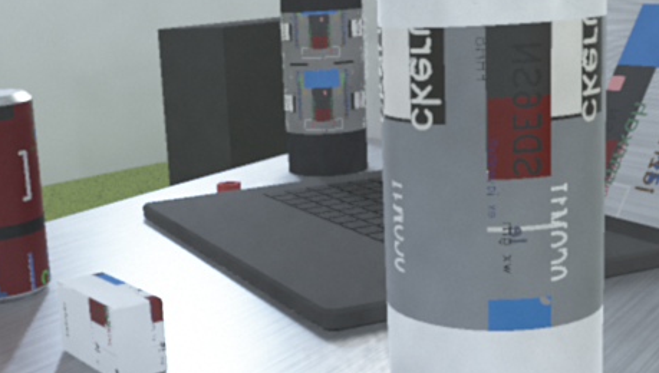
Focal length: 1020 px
* **pixel (274, 299) distance from lens:** 0.578 m
* **camera range to the box @ (112, 326):** 0.454 m
* **distant one of pixel (5, 263), pixel (342, 225):** pixel (342, 225)
* **pixel (15, 230) camera distance:** 0.584 m
* **pixel (616, 91) z-depth:** 0.696 m
* **depth margin pixel (6, 185) over pixel (560, 218):** 0.186 m
